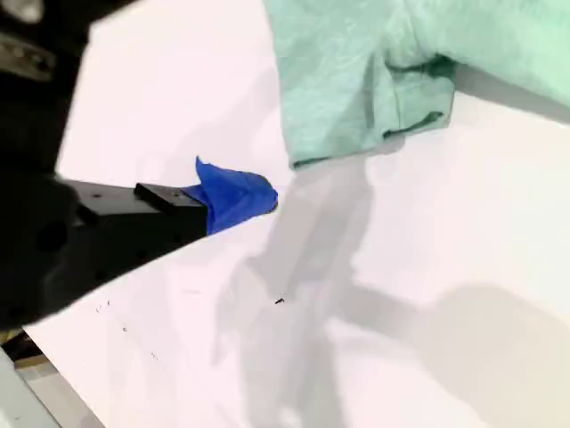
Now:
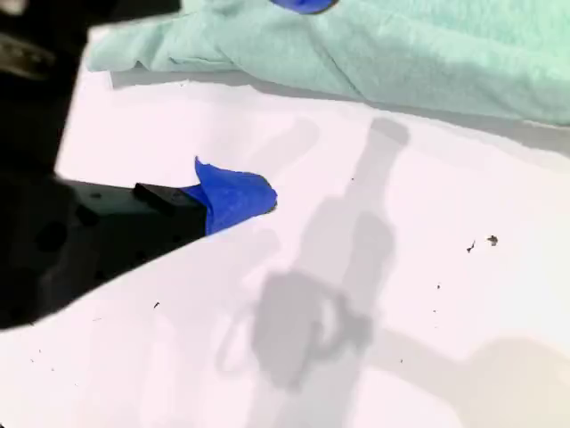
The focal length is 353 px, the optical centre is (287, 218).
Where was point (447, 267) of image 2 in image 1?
out of view
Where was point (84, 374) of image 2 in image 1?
[167, 347]
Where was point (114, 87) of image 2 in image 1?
out of view
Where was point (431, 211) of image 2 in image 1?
out of view
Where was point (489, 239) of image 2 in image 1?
out of view
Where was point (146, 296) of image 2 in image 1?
[268, 276]
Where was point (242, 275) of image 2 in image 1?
[455, 292]
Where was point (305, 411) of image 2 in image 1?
out of view
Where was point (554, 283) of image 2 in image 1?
out of view
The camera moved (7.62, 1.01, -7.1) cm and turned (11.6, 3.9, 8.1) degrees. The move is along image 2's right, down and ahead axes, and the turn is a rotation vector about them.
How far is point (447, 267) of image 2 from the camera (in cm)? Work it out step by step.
Match in image 1: out of view, so can't triangulate
Estimated depth ≈ 12.9 cm
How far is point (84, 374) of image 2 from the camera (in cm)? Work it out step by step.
Match in image 1: (167, 347)
Lens distortion: small
With the camera's turn undone = (167, 347) rotated by (-11.6, -3.9, -8.1) degrees = (152, 461)
Parallax in y = 461 − 374 = 87 px
Pixels from centre = 461 − 218 = 243 px
Depth = (focal length × move down − pixels from centre × move ahead) ÷ parallax = (353 × 1.01 − 243 × (-7.1)) ÷ 87 = (356.53 − (-1725.3)) ÷ 87 = 2081.83 ÷ 87 = 23.9 cm
